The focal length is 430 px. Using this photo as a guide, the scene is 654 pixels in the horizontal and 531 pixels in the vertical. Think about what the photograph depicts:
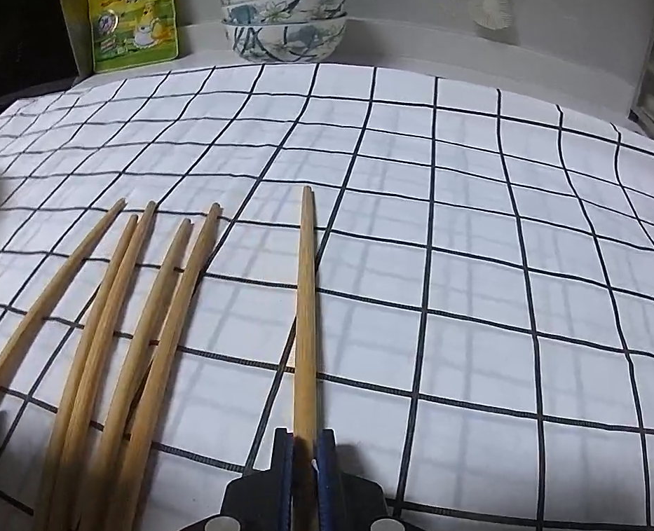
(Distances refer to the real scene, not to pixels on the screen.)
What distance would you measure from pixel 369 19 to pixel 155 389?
0.444m

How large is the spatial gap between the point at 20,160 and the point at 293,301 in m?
0.289

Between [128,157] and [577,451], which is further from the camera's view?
[128,157]

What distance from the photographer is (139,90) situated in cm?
34.4

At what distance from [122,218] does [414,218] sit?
0.151m

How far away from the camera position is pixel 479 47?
1.341 feet

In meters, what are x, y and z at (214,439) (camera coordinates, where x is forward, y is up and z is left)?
(0.124, -0.054, 0.036)

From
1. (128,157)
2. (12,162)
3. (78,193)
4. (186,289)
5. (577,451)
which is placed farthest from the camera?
(12,162)

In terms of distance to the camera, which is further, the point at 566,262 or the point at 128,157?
the point at 128,157

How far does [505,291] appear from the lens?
6.85 inches

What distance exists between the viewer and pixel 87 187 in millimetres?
240

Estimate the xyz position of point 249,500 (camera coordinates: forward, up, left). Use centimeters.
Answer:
(8.0, -4.9, 1.6)

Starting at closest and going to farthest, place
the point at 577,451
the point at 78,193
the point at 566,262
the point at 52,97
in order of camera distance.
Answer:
1. the point at 577,451
2. the point at 566,262
3. the point at 78,193
4. the point at 52,97

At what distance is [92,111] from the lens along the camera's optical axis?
0.331 metres

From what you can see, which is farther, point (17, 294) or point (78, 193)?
point (78, 193)

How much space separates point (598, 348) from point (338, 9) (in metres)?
0.337

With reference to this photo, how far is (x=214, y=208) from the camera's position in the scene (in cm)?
20.9

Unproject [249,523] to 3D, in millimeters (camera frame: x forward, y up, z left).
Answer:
(72, -50, 15)

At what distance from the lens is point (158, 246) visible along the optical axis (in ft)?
0.633

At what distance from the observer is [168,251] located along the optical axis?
0.611 feet

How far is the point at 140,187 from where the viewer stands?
0.235 meters

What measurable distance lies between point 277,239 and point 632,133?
278mm

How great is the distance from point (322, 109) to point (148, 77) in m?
0.183
